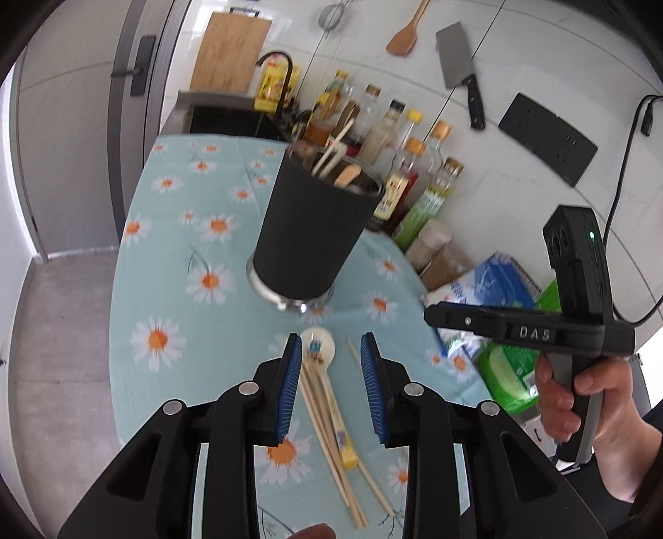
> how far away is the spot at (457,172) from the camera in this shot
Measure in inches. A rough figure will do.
15 inches
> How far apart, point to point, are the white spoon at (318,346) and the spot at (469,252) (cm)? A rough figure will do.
33 centimetres
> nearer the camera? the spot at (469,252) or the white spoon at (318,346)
the white spoon at (318,346)
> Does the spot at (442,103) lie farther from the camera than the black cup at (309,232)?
yes
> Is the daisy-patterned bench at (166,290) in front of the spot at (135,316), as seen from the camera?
no
